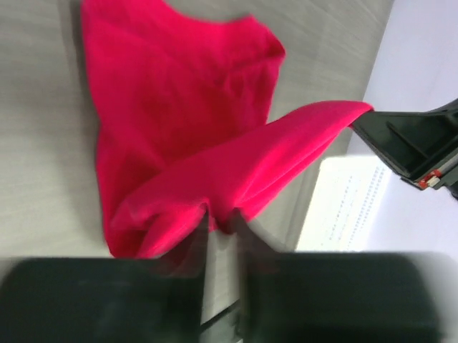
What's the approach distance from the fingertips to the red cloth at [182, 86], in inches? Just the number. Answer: 6.0
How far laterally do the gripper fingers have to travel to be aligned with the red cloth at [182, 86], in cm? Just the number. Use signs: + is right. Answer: -4.0
